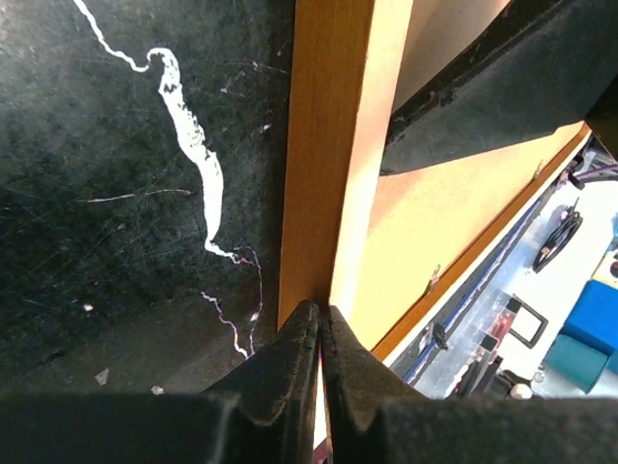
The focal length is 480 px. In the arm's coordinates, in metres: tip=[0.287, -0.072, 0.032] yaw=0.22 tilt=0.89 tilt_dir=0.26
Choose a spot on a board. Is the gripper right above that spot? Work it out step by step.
Board: at (77, 104)
Going straight down, the gripper lands at: (283, 287)
Gap right in the picture ~ -0.039 m
Gap up in the picture ~ 0.083 m
Picture right, in the arm's axes = (cos(yaw), sin(yaw)) = (cos(0.22), sin(0.22)) = (0.976, 0.218)
Picture up, in the arm's axes = (-sin(yaw), cos(yaw)) = (-0.218, 0.976)
Move = gap right * picture right + gap up * picture up = -0.039 * (0.976, 0.218) + 0.083 * (-0.218, 0.976) = (-0.056, 0.073) m
Goal = tip + move = (0.287, -0.072) + (-0.056, 0.073) = (0.231, 0.001) m
Distance to move = sqrt((-0.056)**2 + 0.073**2) = 0.092 m
Lined up (within 0.02 m)? 0.092 >= 0.02, so no
